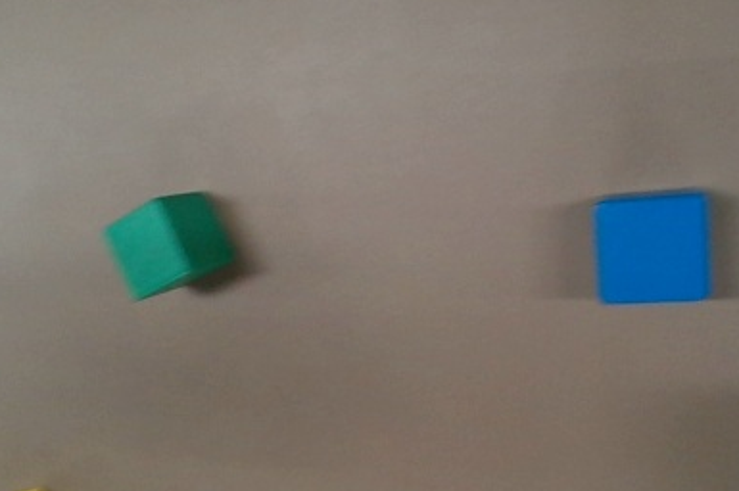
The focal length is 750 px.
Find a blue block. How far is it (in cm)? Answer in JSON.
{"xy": [651, 236], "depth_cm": 34.1}
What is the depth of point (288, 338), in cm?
48.1
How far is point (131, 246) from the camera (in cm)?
44.8
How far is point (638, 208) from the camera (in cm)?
34.0
